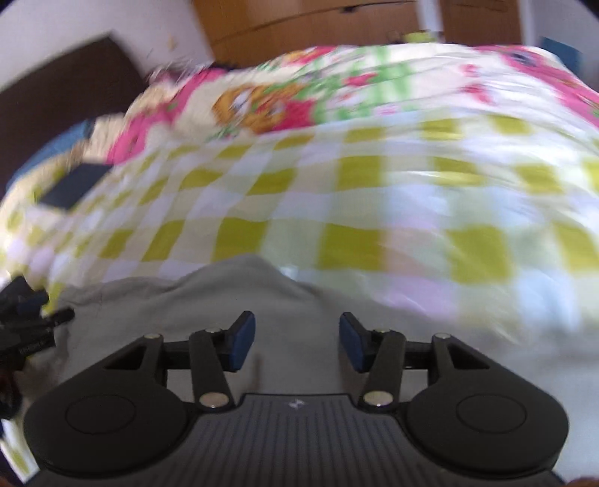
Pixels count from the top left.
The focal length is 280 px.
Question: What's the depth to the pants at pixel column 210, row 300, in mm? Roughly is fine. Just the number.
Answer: 213

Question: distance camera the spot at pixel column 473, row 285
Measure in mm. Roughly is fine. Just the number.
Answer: 180

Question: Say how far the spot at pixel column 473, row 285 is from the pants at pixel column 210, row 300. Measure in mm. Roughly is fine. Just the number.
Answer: 206

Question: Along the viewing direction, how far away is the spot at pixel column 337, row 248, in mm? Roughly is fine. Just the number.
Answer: 235

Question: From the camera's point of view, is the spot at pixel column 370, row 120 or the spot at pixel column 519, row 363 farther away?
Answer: spot at pixel column 370, row 120

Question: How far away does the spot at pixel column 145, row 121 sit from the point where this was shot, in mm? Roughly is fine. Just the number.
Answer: 741

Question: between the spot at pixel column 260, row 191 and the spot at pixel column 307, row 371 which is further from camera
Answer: spot at pixel column 260, row 191

